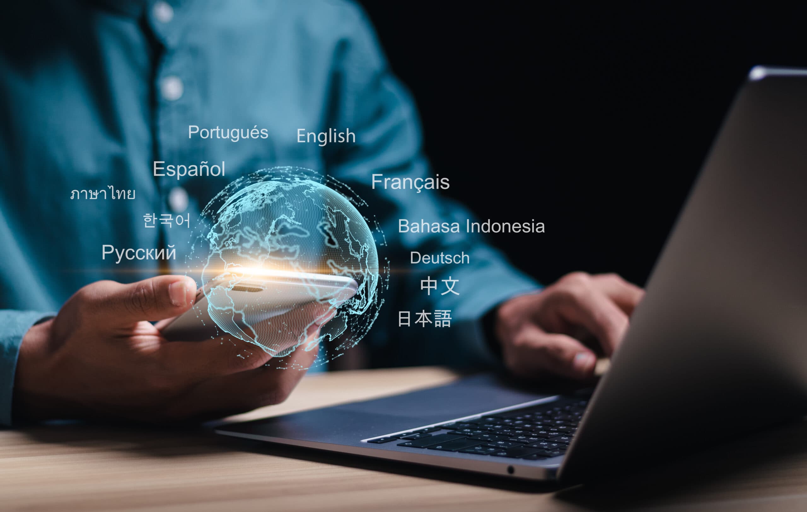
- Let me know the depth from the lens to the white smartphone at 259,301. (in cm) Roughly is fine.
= 54
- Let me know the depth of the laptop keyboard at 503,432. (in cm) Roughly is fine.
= 51
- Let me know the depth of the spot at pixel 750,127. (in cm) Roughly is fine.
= 37
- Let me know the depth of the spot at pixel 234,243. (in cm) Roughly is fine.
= 57
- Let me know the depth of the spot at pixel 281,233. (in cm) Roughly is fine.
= 57
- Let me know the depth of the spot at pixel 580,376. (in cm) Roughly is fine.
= 73
